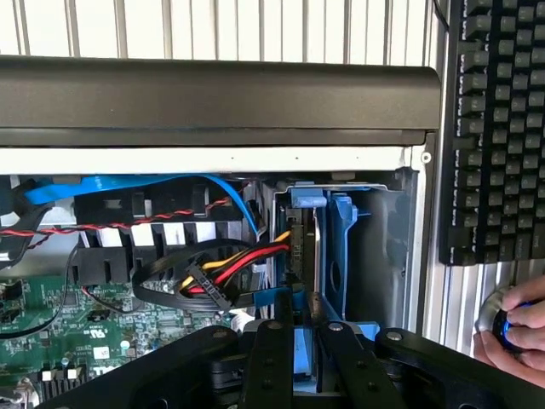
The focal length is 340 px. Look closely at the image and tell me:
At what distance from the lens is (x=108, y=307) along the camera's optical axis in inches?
11.35

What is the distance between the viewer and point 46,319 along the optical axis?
0.298m

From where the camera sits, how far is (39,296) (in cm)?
29.4

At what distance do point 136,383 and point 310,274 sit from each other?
4.52 inches

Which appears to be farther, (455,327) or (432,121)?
(455,327)

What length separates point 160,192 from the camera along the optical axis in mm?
208

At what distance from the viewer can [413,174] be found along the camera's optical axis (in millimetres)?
164

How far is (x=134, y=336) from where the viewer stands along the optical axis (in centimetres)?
31.0

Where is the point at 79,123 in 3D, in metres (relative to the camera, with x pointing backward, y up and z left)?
(-0.136, 0.035, 0.079)

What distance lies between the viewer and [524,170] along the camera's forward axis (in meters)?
0.319

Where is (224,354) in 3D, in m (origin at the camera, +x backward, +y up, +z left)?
(-0.096, -0.042, 0.014)

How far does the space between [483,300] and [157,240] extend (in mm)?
357

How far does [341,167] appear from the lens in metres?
0.153

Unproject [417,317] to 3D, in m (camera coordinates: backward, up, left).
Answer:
(-0.172, -0.056, -0.075)

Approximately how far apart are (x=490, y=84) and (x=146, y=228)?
0.316m

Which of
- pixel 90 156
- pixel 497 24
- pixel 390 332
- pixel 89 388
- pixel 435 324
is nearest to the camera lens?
pixel 89 388

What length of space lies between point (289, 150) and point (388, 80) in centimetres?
5.6

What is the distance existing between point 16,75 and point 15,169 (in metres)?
0.037

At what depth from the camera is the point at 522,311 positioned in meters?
0.320

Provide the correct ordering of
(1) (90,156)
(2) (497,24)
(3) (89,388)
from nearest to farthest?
1. (3) (89,388)
2. (1) (90,156)
3. (2) (497,24)

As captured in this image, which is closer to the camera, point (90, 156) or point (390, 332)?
point (390, 332)

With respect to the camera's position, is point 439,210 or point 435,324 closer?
point 439,210

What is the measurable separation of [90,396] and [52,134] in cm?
10.9
